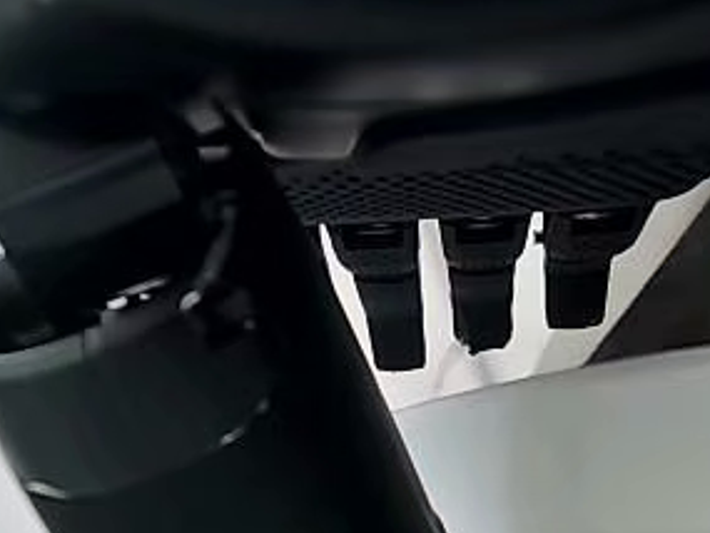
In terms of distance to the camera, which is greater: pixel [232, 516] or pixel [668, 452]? Pixel [668, 452], by depth.
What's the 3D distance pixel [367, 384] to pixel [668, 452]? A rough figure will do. I get 6 cm.
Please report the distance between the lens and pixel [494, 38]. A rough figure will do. Estimated at 5 cm.
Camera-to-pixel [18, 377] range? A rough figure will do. It's 5 cm away.
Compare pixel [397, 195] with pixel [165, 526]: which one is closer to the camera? Pixel [165, 526], it seems.
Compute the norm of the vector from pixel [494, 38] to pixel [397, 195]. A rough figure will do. 3 cm
